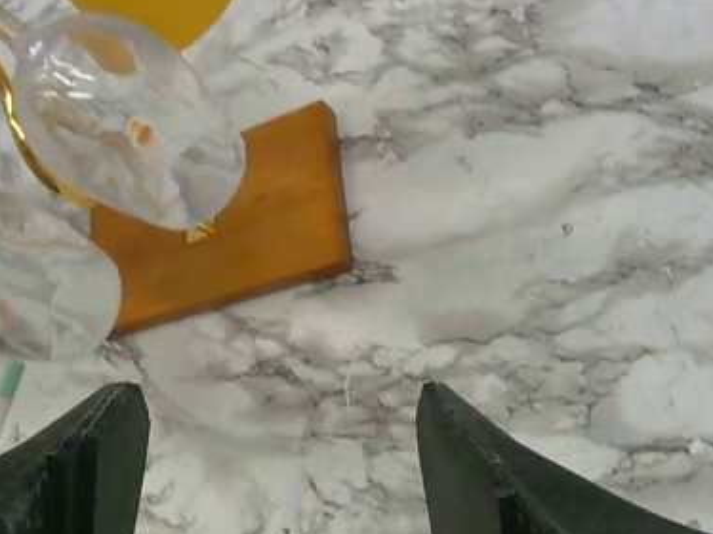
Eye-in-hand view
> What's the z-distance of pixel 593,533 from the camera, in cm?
I'd say 7.4 centimeters.
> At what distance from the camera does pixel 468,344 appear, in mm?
It's about 435 millimeters away.
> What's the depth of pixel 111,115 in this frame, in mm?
The camera is 279 millimeters from pixel 111,115.
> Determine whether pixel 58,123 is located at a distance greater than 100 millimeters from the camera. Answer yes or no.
Yes.
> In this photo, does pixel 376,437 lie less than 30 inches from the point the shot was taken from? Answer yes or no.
Yes.
